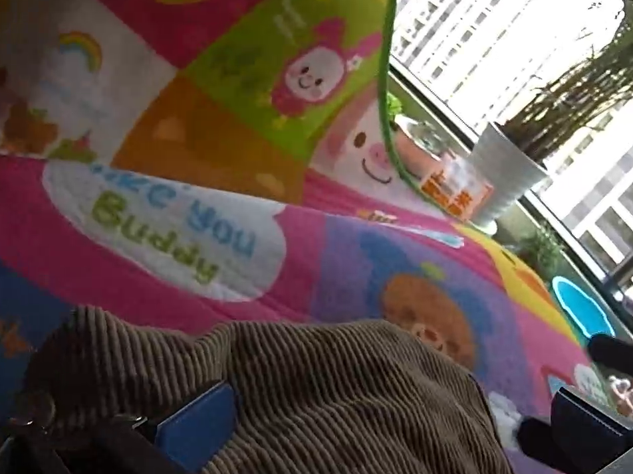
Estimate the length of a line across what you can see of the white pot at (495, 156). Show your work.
Actual size ≈ 25.2 cm
Edges: (468, 156), (516, 200)
Size in pixels = √((516 − 468)² + (200 − 156)²) = 65 px
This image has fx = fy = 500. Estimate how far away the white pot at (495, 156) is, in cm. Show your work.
Distance = focal length × actual size ÷ size in pixels = 500 × 25.2 ÷ 65 = 193.8 cm
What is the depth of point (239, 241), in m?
0.271
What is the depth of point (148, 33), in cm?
36.2
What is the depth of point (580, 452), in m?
0.117
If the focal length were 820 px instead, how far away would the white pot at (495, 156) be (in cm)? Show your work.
Distance = focal length × actual size ÷ size in pixels = 820 × 25.2 ÷ 65 = 317.9 cm
